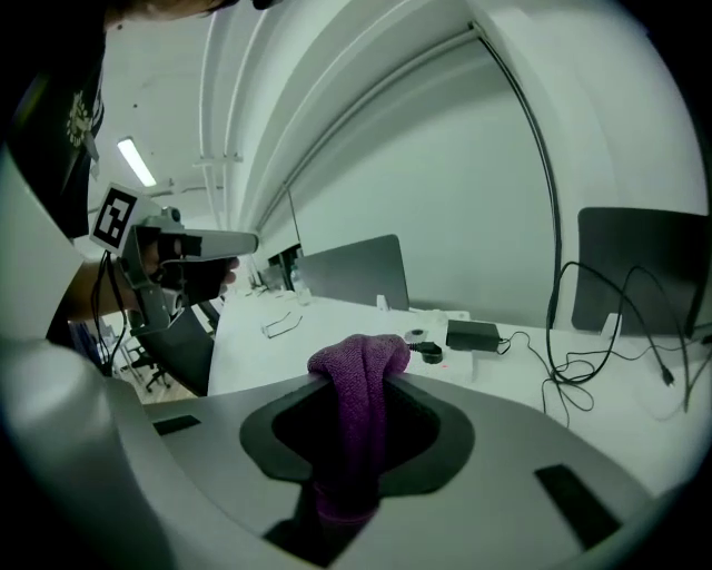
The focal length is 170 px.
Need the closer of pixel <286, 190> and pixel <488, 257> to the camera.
pixel <488, 257>
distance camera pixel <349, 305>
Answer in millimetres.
714 mm
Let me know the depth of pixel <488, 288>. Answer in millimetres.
540 mm
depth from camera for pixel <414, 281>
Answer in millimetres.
783 mm
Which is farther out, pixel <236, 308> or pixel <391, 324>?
pixel <236, 308>
